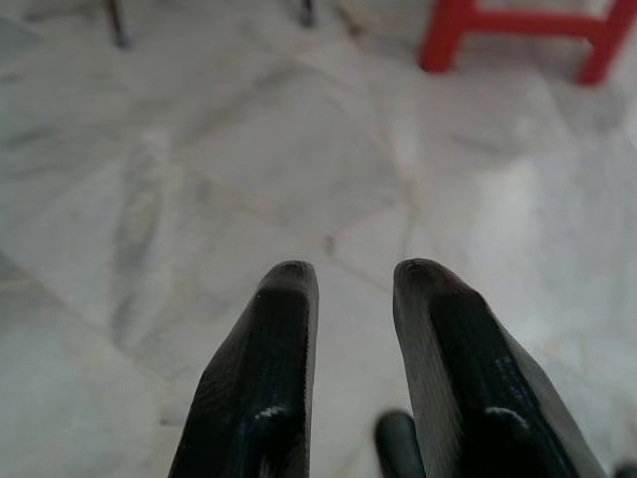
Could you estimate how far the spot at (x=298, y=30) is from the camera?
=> 36.6 in
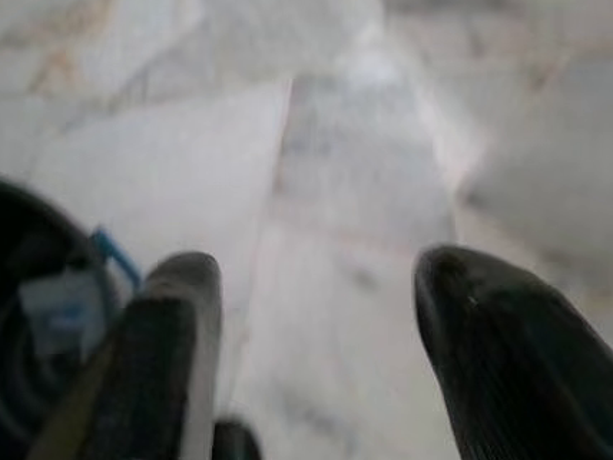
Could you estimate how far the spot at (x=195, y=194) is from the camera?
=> 27.9 in
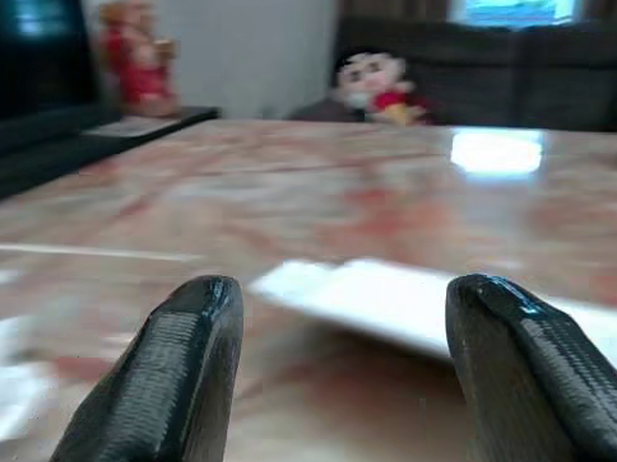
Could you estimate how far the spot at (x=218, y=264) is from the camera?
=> 14.9 in
